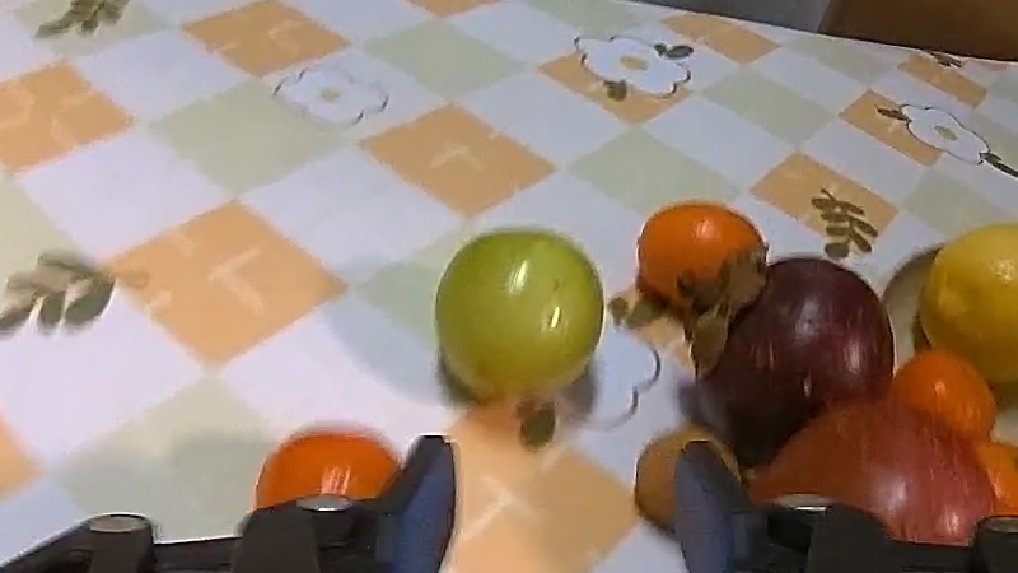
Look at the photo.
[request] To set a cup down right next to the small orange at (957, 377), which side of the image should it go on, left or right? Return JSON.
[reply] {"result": "right"}
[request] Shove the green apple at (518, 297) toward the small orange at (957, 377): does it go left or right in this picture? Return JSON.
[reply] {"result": "right"}
